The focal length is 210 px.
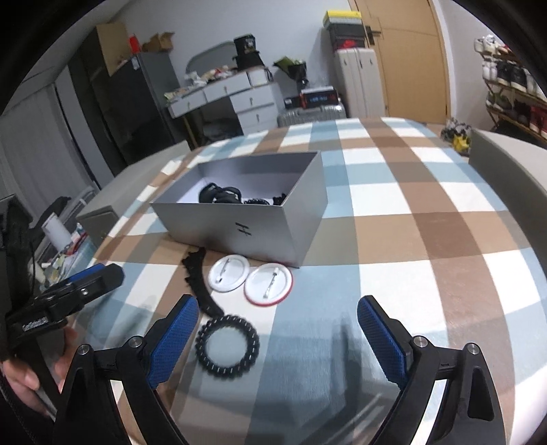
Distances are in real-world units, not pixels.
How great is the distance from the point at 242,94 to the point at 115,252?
5.121 ft

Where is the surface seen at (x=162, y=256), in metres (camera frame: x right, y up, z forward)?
(-0.151, -0.024, 0.244)

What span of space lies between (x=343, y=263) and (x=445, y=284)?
9.0cm

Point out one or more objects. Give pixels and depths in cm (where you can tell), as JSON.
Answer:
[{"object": "black toothed strip", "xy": [200, 284], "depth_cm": 18.1}, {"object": "black coil hair tie", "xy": [227, 346]}]

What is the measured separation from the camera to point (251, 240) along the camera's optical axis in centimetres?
17.8

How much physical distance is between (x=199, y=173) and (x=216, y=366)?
25.3 centimetres

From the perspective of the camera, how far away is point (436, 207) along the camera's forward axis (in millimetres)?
185

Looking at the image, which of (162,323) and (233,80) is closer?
(162,323)

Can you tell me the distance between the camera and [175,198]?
254mm

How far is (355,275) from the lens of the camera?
15.9 centimetres

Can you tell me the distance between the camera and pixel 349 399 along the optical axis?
94 mm

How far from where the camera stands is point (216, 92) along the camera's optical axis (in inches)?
52.75

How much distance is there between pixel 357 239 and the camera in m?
0.185

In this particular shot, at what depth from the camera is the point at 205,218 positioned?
186 millimetres

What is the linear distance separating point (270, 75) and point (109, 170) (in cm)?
237.6

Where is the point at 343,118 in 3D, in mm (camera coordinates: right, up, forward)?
(420, 782, 1181)

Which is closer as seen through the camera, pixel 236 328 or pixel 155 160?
pixel 236 328

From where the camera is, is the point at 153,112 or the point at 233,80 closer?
the point at 233,80
